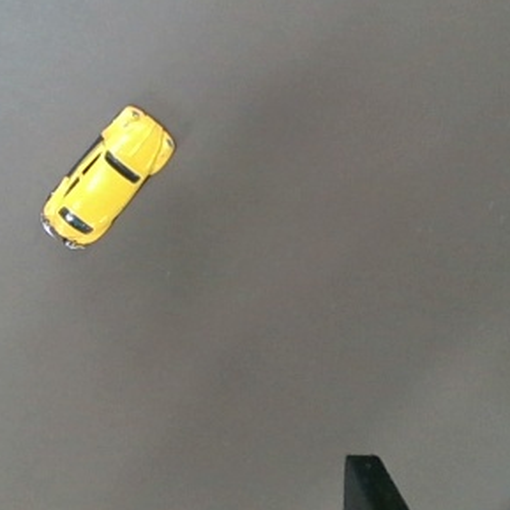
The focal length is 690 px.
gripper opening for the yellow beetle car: 4.8 centimetres.
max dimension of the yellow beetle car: 11.1 centimetres.
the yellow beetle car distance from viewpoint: 47.7 centimetres.
